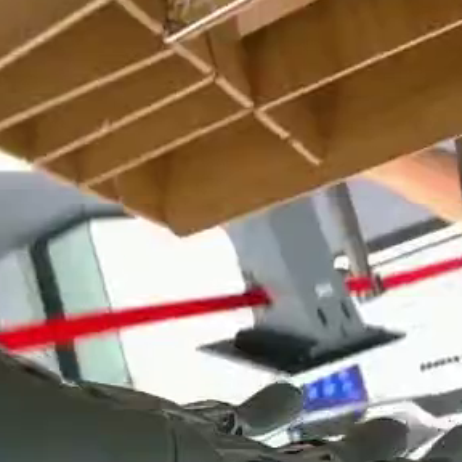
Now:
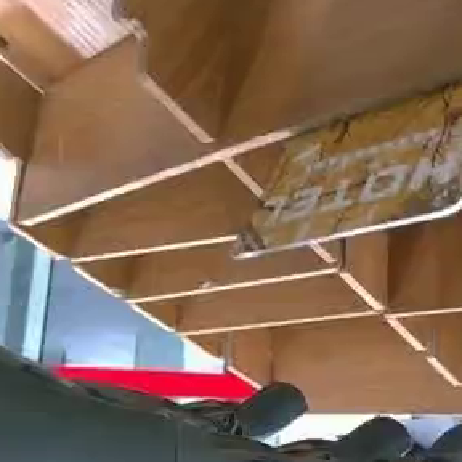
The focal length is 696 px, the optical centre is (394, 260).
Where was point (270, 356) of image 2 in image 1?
[160, 195]
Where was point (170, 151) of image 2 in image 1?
[67, 0]
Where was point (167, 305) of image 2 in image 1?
[66, 158]
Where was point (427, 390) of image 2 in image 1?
[294, 176]
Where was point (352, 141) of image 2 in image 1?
out of view
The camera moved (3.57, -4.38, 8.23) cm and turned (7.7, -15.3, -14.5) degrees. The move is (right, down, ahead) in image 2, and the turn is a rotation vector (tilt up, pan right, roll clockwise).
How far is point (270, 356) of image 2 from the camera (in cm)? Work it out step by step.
In image 1: (160, 195)
Lens distortion: small
Without the rotation = (160, 195) rotated by (-7.7, 15.3, 14.5) degrees = (364, 259)
Shift in y = 259 - 356 = -97 px
Pixels from centre = 259 - 260 = -1 px
Depth = (focal length * move down - pixels from centre * move ahead) / shift = (696 * (-4.38) - (-1) * 8.23) / (-97) = (-3048.48 - (-8.23)) / (-97) = -3040.25 / (-97) = 31.3 cm
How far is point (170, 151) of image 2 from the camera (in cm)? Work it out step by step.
In image 1: (67, 0)
Lens distortion: small
Without the rotation = (67, 0) rotated by (-7.7, 15.3, 14.5) degrees = (334, 73)
Shift in x = 334 - 170 = 164 px
Pixels from centre = 334 - 394 = -60 px
Depth = (focal length * move right - pixels from centre * move ahead) / shift = (696 * 3.57 - (-60) * 8.23) / 164 = (2484.72 - (-493.8)) / 164 = 2978.52 / 164 = 18.2 cm
